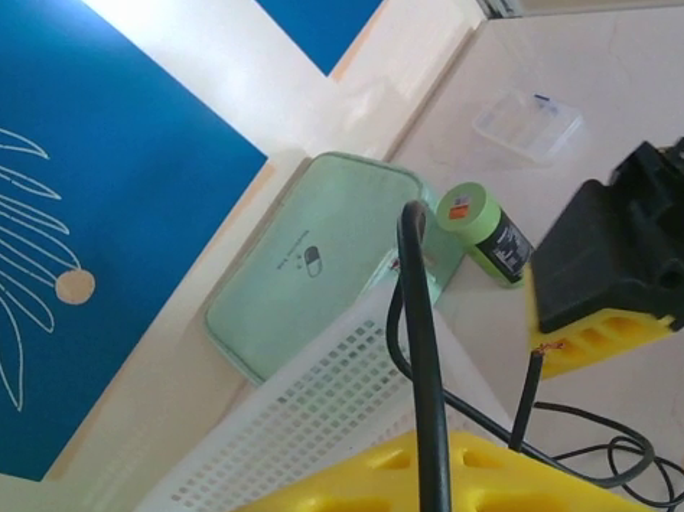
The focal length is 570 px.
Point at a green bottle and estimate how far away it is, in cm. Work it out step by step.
Position in the image: (471, 214)
Opposite edges: (468, 254), (507, 215)
Size in the image = √((507 - 468)² + (254 - 215)²) = 55 px
True size ≈ 4.6 cm
Distance from the camera = focal length · true size / size in the image = 570 · 4.6 / 55 = 47.7 cm
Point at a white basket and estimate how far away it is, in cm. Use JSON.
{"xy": [338, 401], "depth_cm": 51.1}
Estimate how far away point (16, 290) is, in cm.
52.6
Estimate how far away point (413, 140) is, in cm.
74.7
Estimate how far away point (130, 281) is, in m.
0.593
